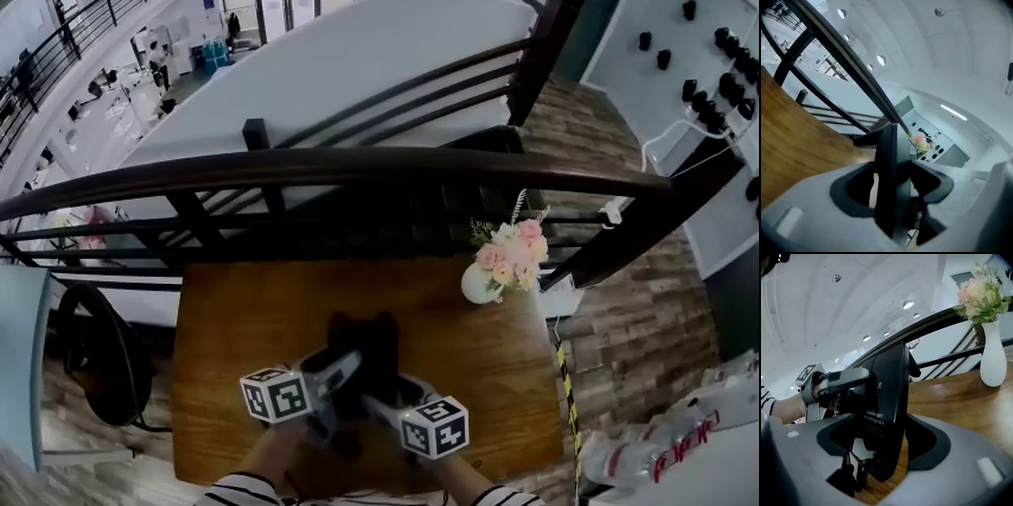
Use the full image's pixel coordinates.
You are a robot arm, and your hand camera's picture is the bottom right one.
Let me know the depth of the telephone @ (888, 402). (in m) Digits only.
0.101
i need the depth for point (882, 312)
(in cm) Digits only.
366.9
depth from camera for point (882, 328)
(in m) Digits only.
5.181
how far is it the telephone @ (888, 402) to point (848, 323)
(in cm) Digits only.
520.6
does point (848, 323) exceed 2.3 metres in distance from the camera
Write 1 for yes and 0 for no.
1
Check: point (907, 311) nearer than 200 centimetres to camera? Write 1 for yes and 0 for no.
0
